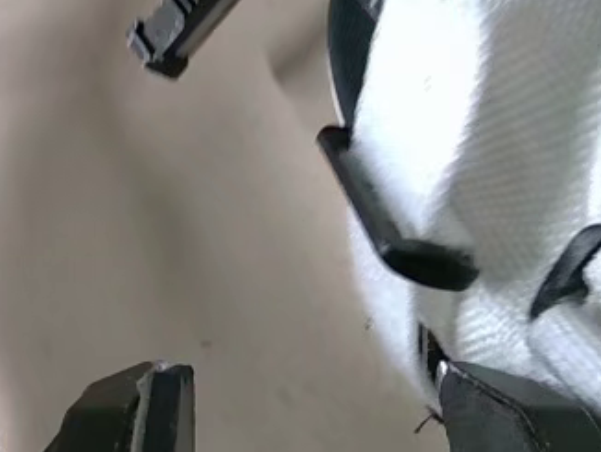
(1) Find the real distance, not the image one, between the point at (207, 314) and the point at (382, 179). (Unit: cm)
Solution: ~7.4cm
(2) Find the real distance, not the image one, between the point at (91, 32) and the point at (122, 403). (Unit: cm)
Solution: ~15.3cm
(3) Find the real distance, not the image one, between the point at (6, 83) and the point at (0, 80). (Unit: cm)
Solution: ~0.3cm
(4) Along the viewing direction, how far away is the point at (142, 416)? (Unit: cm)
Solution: Estimated at 7.3cm.
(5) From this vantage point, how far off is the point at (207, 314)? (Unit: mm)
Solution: Roughly 156mm.
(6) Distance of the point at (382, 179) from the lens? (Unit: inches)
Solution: About 3.7in.
